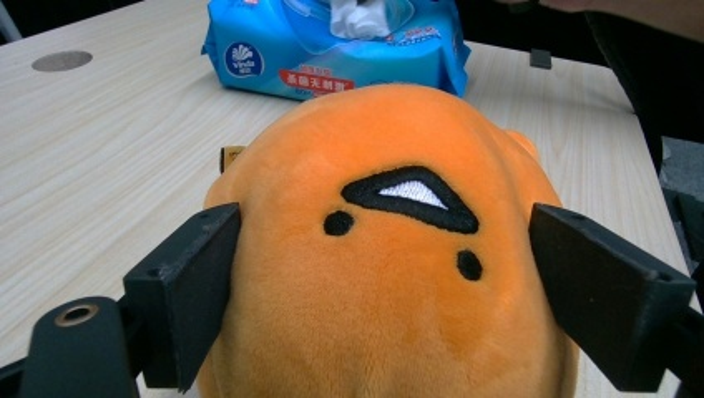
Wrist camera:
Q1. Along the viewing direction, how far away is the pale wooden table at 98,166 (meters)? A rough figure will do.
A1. It's roughly 0.23 meters from the lens.

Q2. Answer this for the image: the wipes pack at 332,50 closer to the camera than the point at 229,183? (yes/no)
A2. no

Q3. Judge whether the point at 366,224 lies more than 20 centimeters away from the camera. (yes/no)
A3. no

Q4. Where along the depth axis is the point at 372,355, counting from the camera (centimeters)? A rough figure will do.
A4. The depth is 7 centimeters.

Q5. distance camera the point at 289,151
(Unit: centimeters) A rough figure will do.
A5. It's about 9 centimeters away.

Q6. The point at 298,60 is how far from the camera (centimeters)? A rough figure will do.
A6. Estimated at 27 centimeters.

